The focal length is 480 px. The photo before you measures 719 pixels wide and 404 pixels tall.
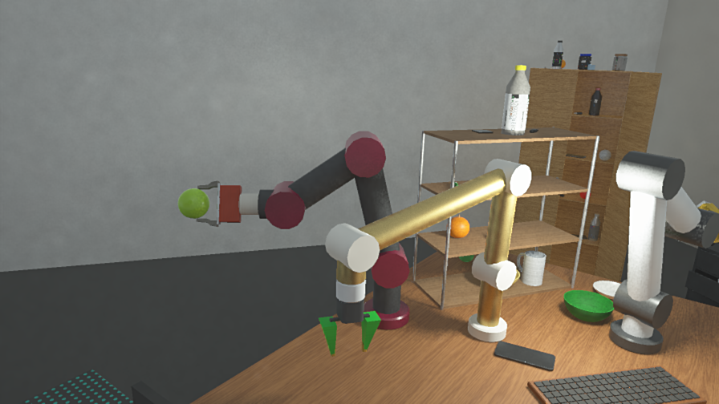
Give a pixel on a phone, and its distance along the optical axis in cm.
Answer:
(525,356), 121.0 cm

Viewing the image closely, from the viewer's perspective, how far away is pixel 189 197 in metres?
1.225

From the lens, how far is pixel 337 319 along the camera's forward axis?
3.323ft

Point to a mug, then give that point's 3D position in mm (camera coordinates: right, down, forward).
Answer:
[532, 267], at (563, 213, 1577)

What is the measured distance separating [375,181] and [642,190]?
0.617 m

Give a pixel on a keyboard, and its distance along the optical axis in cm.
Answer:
(616, 388), 108.7 cm

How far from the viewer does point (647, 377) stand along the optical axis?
1.129m

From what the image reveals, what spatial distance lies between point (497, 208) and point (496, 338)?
1.159 ft

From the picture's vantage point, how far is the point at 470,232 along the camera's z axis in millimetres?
1581

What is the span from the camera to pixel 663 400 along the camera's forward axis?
3.452ft

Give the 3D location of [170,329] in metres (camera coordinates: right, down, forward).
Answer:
(-1.057, 0.712, 2.708)

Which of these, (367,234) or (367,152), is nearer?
(367,234)

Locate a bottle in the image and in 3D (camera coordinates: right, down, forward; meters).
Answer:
[516,103], at (0.455, -0.285, 1.403)

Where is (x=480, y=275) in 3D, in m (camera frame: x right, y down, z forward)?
(0.316, 0.192, 1.265)

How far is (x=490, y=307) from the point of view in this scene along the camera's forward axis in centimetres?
127.2

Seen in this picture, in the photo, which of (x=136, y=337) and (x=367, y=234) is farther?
(x=136, y=337)

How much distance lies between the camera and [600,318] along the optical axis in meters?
1.360

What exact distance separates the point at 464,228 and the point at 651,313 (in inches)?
21.04

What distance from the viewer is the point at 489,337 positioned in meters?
1.274

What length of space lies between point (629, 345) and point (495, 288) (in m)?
0.374

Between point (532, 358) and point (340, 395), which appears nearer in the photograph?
point (340, 395)
